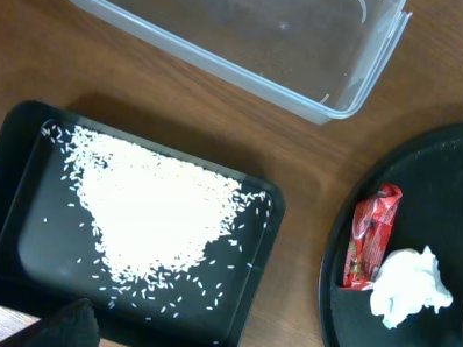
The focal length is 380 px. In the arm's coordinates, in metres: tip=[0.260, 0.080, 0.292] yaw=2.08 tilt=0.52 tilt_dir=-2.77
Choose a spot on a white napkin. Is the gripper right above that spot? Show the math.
White napkin: pixel (411, 289)
Spot straight below the gripper: (260, 232)
Offset right in the image ≈ 0.149 m
Offset up in the image ≈ -0.052 m
Image right, in the arm's axes = (cos(yaw), sin(yaw)) = (cos(2.08), sin(2.08)) = (-0.487, 0.873)
Image up, in the arm's axes = (-sin(yaw), cos(yaw)) = (-0.873, -0.487)
Move = offset right * image right + offset up * image up = 0.149 * (-0.487, 0.873) + (-0.052) * (-0.873, -0.487) = (-0.027, 0.155) m
Target = tip + move = (0.260, 0.080) + (-0.027, 0.155) = (0.233, 0.235) m
Distance to move = sqrt((-0.027)^2 + 0.155^2) = 0.157 m
Lined up (within 0.02 m)? 0.157 >= 0.02, so no
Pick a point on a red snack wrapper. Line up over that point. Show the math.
Red snack wrapper: pixel (369, 236)
Spot straight below the gripper: (260, 232)
Offset right in the image ≈ 0.108 m
Offset up in the image ≈ -0.002 m
Image right, in the arm's axes = (cos(yaw), sin(yaw)) = (cos(2.08), sin(2.08)) = (-0.487, 0.873)
Image up, in the arm's axes = (-sin(yaw), cos(yaw)) = (-0.873, -0.487)
Move = offset right * image right + offset up * image up = 0.108 * (-0.487, 0.873) + (-0.002) * (-0.873, -0.487) = (-0.051, 0.095) m
Target = tip + move = (0.260, 0.080) + (-0.051, 0.095) = (0.209, 0.175) m
Distance to move = sqrt((-0.051)^2 + 0.095^2) = 0.108 m
Lined up before moving (within 0.02 m)? 0.108 >= 0.02, so no
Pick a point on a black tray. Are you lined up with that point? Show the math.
Black tray: pixel (15, 269)
Spot straight below the gripper: (260, 232)
Offset right in the image ≈ -0.243 m
Offset up in the image ≈ -0.039 m
Image right, in the arm's axes = (cos(yaw), sin(yaw)) = (cos(2.08), sin(2.08)) = (-0.487, 0.873)
Image up, in the arm's axes = (-sin(yaw), cos(yaw)) = (-0.873, -0.487)
Move = offset right * image right + offset up * image up = -0.243 * (-0.487, 0.873) + (-0.039) * (-0.873, -0.487) = (0.152, -0.193) m
Target = tip + move = (0.260, 0.080) + (0.152, -0.193) = (0.412, -0.113) m
Distance to move = sqrt(0.152^2 + (-0.193)^2) = 0.246 m
Lined up (within 0.02 m)? 0.246 >= 0.02, so no
